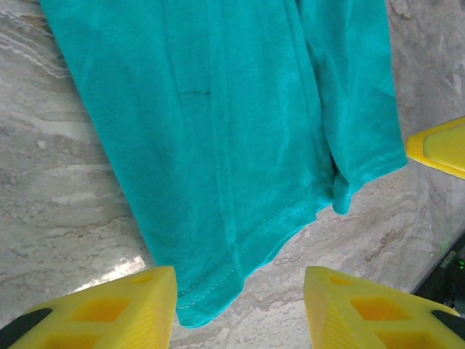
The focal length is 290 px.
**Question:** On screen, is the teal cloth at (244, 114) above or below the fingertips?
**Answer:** above

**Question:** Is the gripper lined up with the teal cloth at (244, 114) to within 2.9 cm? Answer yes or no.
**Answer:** no

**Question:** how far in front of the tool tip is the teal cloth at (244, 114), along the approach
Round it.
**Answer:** 6 cm

